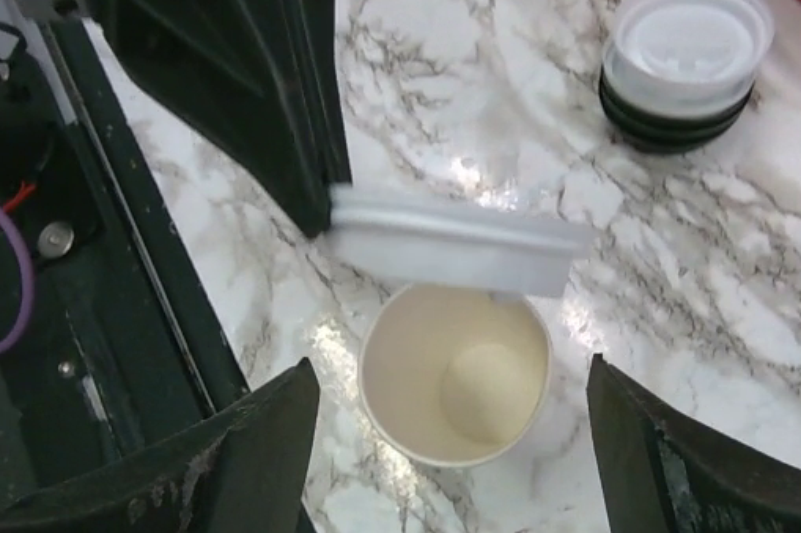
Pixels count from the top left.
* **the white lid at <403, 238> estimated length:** 6.4 cm
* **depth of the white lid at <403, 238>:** 15.4 cm
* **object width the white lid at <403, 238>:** 2.0 cm
